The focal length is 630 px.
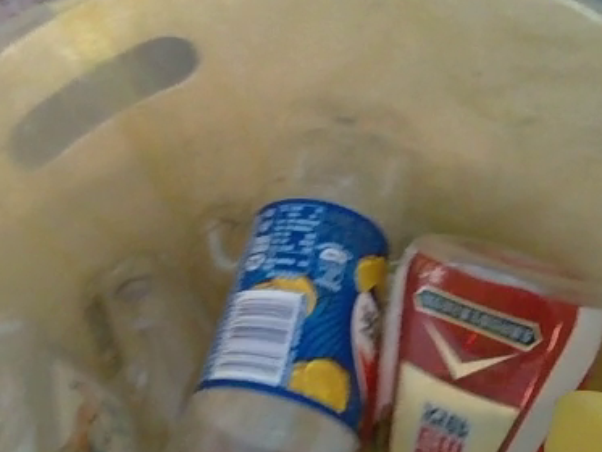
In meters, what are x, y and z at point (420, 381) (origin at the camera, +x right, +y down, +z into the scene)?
(0.038, 0.050, 0.212)

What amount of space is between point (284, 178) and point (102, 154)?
0.329ft

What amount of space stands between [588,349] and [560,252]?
0.052m

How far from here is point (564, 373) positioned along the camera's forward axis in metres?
0.199

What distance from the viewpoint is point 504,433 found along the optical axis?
203mm

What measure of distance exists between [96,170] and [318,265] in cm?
10.5

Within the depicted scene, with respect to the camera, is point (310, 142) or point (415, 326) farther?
point (310, 142)

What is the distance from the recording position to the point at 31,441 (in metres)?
0.171

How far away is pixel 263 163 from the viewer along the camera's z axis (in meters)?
0.320

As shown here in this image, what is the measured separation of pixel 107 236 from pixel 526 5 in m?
0.190

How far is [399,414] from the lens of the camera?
0.710 feet

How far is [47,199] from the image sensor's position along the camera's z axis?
0.246 metres

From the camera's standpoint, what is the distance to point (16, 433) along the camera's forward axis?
16.9cm

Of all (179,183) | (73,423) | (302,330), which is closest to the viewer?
(73,423)

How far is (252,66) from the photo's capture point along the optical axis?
0.906 feet

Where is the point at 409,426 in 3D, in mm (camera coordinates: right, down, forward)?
(35, 65, 215)

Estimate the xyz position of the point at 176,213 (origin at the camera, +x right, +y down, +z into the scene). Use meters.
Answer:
(-0.061, -0.006, 0.302)

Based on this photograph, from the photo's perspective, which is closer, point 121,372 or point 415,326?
point 415,326

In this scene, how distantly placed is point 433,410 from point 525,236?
3.49 inches

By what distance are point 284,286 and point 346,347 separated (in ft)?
0.095

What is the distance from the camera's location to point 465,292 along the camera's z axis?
20.6cm

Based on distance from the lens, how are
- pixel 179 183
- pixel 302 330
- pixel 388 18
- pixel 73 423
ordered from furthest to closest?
pixel 179 183 > pixel 388 18 > pixel 302 330 > pixel 73 423
